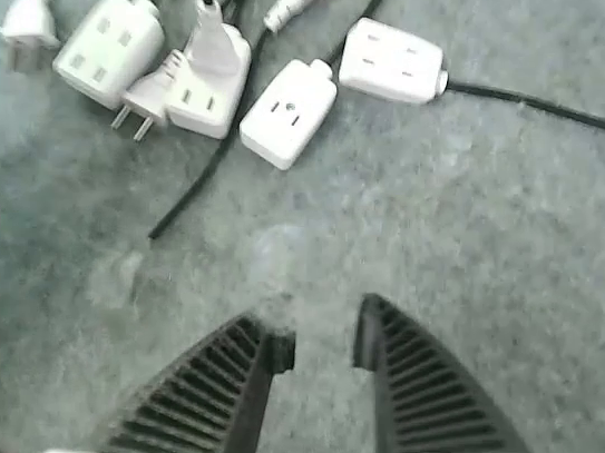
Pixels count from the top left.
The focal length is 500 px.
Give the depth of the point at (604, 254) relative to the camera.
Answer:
10.5 inches from the camera.
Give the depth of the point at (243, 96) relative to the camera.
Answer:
10.8 inches from the camera.
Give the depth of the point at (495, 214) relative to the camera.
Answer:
10.6 inches from the camera.
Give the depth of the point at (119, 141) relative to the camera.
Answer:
10.5 inches from the camera.
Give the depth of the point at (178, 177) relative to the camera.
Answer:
10.4 inches from the camera.
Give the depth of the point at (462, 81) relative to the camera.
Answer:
11.1 inches from the camera.
